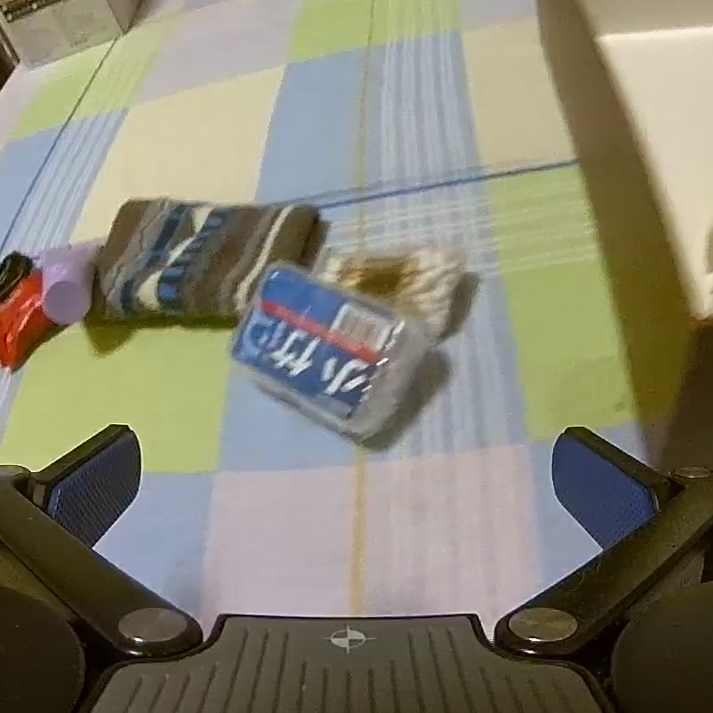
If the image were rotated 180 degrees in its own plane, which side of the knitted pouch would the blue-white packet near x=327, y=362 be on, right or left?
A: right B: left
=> B
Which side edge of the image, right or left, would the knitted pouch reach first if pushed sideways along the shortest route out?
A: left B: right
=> A
